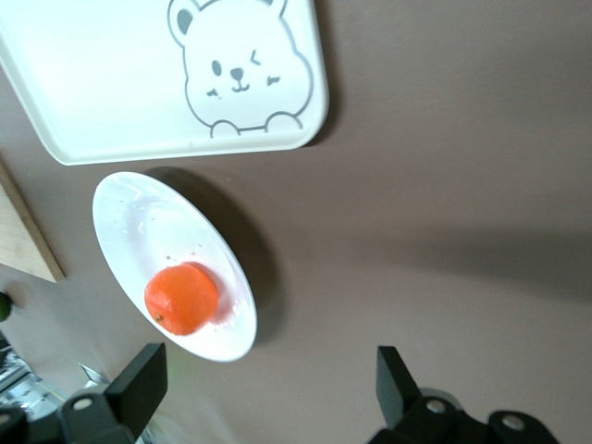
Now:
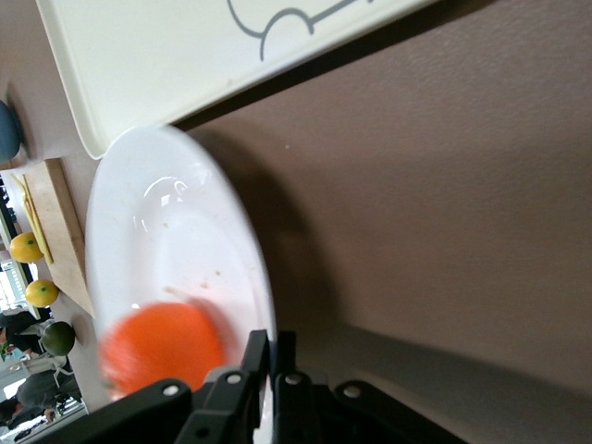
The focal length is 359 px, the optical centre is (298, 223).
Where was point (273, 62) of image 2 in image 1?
[218, 141]
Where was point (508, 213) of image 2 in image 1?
[323, 219]
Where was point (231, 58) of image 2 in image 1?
[191, 131]
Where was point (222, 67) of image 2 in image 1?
[185, 133]
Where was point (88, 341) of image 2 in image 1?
[33, 304]
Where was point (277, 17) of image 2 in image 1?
[220, 121]
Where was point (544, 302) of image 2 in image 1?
[338, 251]
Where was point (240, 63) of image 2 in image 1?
[197, 135]
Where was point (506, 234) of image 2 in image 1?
[324, 227]
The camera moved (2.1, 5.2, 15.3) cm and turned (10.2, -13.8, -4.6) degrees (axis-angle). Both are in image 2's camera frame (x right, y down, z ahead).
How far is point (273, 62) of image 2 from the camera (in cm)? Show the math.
Match in image 1: (218, 141)
Lens distortion: small
Without the rotation = (218, 141) rotated by (-10.2, 13.8, 4.6) degrees = (311, 205)
Parallax in y = 205 - 62 = 143 px
Pixels from centre = 205 - 223 = -18 px
Depth = (focal length * move down - pixels from centre * move ahead) / parallax = (359 * 5.2 - (-18) * 15.3) / 143 = (1866.8 - (-275.4)) / 143 = 2142.2 / 143 = 15.0 cm
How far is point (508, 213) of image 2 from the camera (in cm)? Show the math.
Match in image 1: (323, 219)
Lens distortion: small
Without the rotation = (323, 219) rotated by (-10.2, 13.8, 4.6) degrees = (412, 291)
Parallax in x = 412 - 508 = -96 px
Pixels from centre = 412 - 298 = 114 px
Depth = (focal length * move right - pixels from centre * move ahead) / parallax = (359 * 2.1 - 114 * 15.3) / (-96) = (753.9 - 1744.2) / (-96) = -990.3 / (-96) = 10.3 cm
